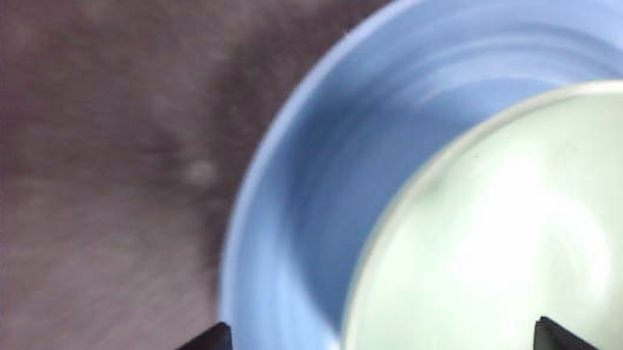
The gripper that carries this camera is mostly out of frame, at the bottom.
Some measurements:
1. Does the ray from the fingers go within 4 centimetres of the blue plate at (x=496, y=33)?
No
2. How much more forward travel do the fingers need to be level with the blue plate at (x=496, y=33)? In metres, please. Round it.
0.07 metres
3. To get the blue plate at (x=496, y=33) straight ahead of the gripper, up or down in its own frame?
Up
